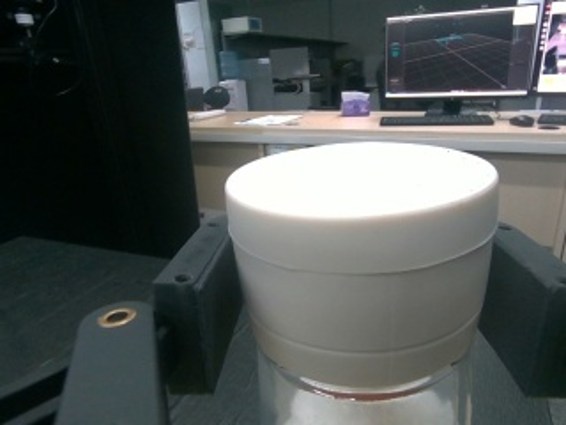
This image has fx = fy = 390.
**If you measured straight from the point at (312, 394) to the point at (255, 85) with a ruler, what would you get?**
I get 522.6 centimetres.

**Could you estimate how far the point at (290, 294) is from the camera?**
6.9 centimetres from the camera.

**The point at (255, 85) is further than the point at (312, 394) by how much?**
The point at (255, 85) sits 494.0 centimetres further back.

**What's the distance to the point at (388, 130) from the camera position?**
It's about 139.8 centimetres away.

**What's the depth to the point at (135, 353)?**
It's 6.0 centimetres away.

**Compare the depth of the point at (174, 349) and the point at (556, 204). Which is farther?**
The point at (556, 204) is more distant.

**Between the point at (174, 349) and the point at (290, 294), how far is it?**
I get 2.5 centimetres.

